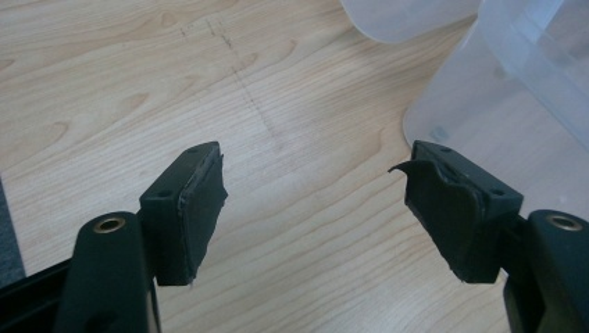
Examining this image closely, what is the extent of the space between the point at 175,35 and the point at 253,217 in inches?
5.94

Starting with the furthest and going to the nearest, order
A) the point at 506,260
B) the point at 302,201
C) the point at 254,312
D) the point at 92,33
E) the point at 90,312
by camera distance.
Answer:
the point at 92,33, the point at 302,201, the point at 254,312, the point at 506,260, the point at 90,312

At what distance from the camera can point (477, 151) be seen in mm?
199

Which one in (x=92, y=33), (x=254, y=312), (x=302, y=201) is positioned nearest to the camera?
(x=254, y=312)

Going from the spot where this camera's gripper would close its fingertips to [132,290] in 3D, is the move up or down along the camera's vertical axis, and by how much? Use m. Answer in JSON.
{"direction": "down", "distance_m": 0.020}

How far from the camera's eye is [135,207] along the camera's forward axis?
174mm

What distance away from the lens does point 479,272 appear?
79 mm

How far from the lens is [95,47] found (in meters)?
0.21

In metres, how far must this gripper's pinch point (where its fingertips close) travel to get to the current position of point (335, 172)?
0.09

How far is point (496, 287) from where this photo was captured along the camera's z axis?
0.18m

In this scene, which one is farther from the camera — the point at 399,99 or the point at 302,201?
the point at 399,99

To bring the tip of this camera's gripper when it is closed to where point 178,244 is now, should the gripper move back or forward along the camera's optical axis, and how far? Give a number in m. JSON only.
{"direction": "back", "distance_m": 0.036}

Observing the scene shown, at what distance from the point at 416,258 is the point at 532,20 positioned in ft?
0.43

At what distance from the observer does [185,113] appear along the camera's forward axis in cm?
20.1

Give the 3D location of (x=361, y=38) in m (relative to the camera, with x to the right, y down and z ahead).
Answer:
(0.055, -0.105, 0.245)

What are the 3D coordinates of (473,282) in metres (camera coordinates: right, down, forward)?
(0.048, 0.031, 0.081)

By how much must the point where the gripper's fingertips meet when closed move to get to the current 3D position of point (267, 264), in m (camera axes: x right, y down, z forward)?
(-0.025, 0.053, 0.059)

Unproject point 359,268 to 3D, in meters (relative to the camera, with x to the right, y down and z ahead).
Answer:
(0.038, 0.059, 0.175)

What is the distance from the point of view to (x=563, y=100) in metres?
0.11

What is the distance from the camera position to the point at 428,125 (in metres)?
0.19

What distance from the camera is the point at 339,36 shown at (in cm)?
24.2

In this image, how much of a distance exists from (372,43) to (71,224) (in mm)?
242

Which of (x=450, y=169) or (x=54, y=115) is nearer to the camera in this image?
(x=450, y=169)

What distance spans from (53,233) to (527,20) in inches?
9.69

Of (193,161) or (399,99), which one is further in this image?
(399,99)

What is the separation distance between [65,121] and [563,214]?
0.24m

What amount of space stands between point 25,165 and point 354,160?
0.656 feet
